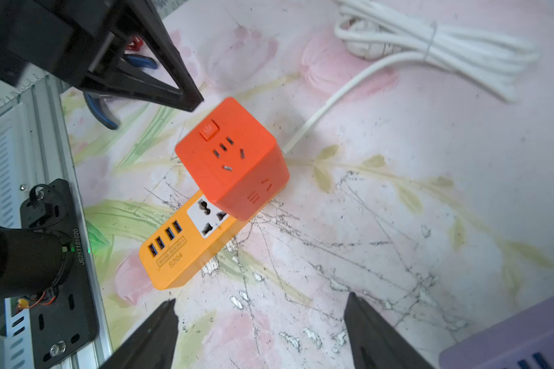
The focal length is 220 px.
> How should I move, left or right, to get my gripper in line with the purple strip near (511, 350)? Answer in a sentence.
Horizontally, the purple strip near (511, 350) is offset from the gripper to the right.
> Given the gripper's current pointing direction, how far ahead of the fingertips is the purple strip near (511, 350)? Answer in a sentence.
The along-axis distance from the fingertips to the purple strip near (511, 350) works out to 0.7 inches.
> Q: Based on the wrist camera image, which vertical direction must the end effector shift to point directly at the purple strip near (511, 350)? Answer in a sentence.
To point straight at the purple strip near (511, 350), the robot's hand shifts in its camera picture down.
